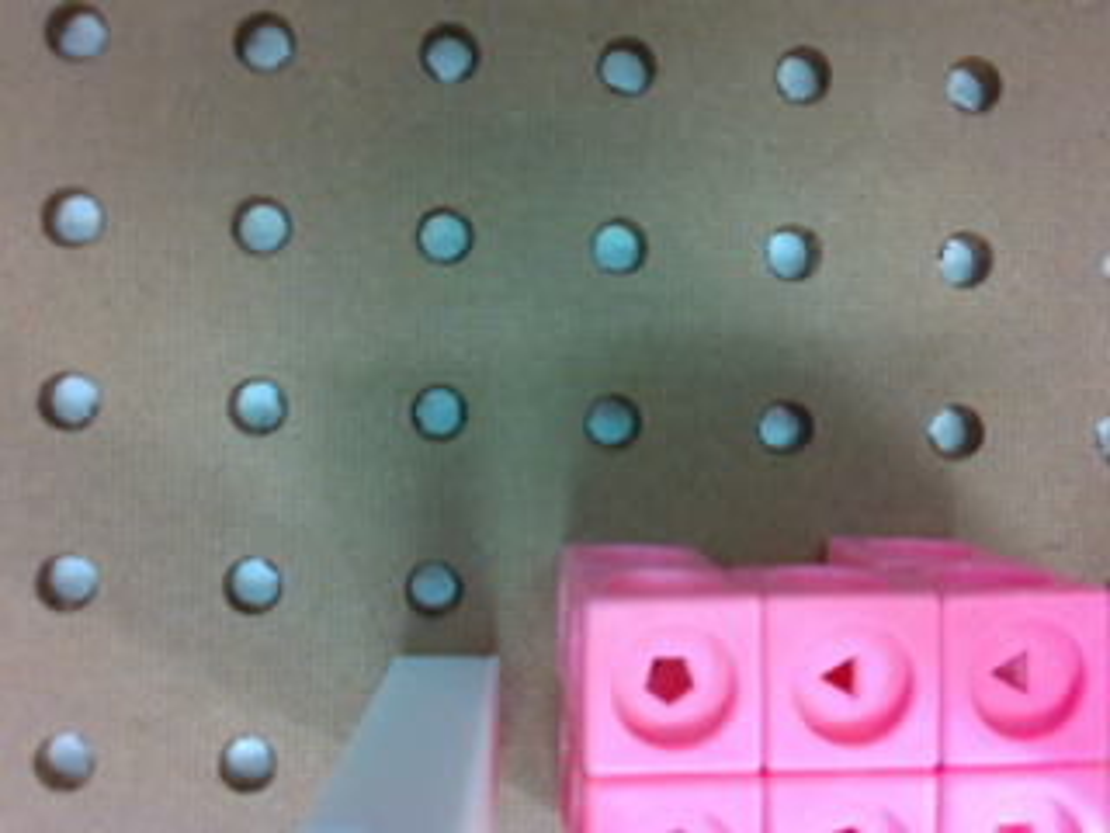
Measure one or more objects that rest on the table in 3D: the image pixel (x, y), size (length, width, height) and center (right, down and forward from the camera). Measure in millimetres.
- pink plastic block: [660, 664], [20, 19, 39], [11, 28, 135] mm

